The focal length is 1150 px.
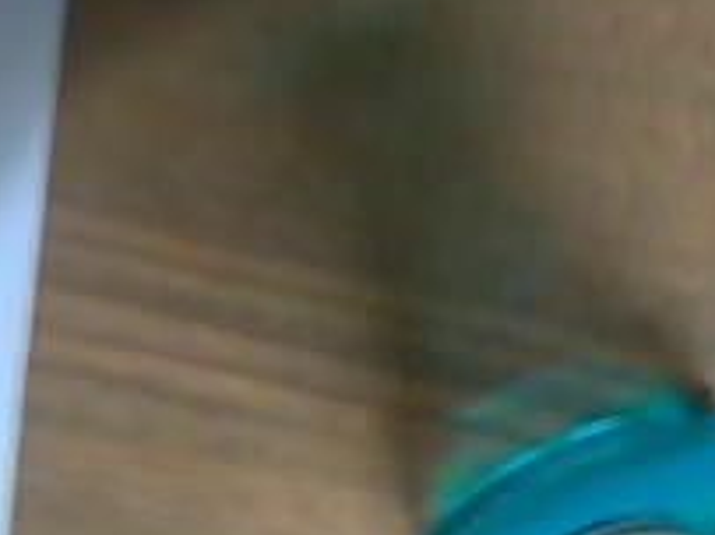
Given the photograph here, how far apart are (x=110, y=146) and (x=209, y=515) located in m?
0.087

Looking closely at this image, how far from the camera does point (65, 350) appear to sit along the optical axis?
27.4cm

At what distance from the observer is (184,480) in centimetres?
26.6

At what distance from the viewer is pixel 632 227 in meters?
0.256

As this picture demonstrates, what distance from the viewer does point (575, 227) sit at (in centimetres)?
25.8

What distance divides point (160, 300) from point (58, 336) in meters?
0.024

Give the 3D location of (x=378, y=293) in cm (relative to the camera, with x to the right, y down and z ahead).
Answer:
(0.6, 0.6, 26.4)

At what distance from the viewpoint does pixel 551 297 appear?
257mm

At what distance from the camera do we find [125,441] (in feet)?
0.885

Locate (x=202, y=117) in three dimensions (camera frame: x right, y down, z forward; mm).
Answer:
(-34, -34, 275)

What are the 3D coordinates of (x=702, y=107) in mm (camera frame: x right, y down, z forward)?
(80, -37, 256)

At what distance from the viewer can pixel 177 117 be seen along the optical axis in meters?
0.276

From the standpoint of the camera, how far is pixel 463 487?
256 millimetres

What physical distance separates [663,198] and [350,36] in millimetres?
81

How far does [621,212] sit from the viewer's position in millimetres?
257

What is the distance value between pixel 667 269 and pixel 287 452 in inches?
3.75
